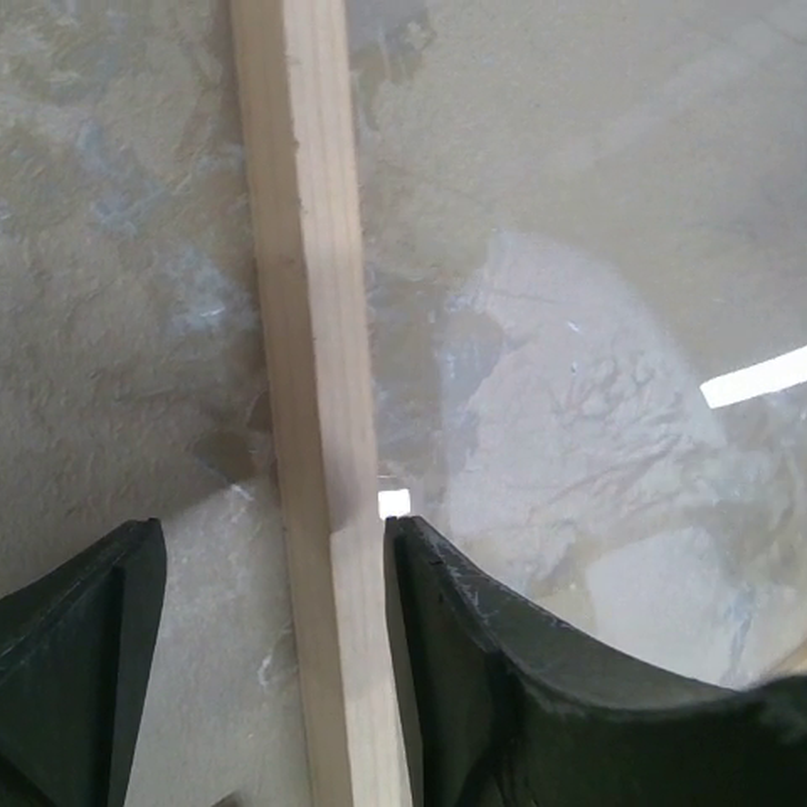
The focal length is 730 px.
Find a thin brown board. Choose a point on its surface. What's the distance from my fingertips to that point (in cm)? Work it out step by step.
Where the fingertips would meet: pixel (275, 533), depth ≈ 14.8 cm
Thin brown board: pixel (320, 253), depth ≈ 15.2 cm
Forward = object depth − fingertip depth = 15.2 − 14.8 = 0.4 cm
Right of the fingertips ≈ 0.9 cm
Down from the fingertips ≈ -5.8 cm
Distance = √(forward² + right² + down²) = √(0.4² + 0.9² + (-5.8)²) = 5.9 cm
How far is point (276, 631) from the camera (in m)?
0.18
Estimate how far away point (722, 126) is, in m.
0.25
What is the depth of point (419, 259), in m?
0.18
